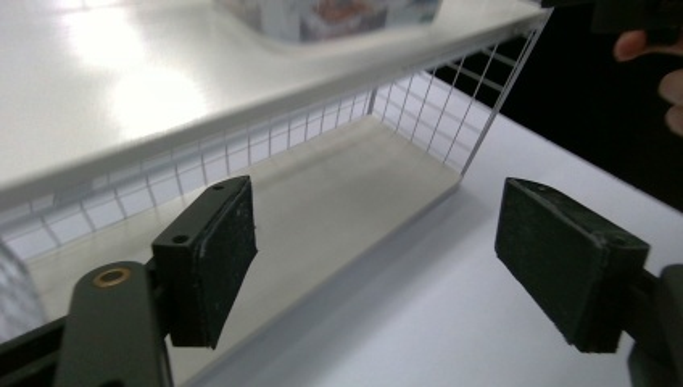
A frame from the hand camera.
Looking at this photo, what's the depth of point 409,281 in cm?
32 cm
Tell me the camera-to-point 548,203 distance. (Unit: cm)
8 cm
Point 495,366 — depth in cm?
28 cm
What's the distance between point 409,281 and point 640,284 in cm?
26 cm
